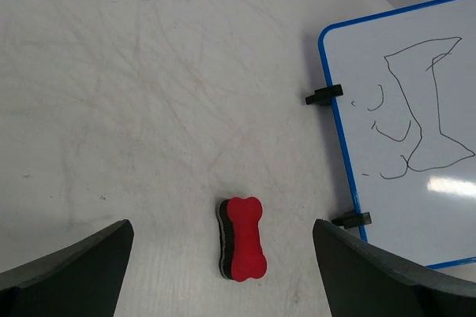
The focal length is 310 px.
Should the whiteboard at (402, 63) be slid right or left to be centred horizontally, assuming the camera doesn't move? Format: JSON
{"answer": "left"}
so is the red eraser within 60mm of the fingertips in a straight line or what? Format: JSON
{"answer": false}
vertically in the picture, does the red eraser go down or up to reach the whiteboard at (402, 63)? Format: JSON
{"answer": "up"}
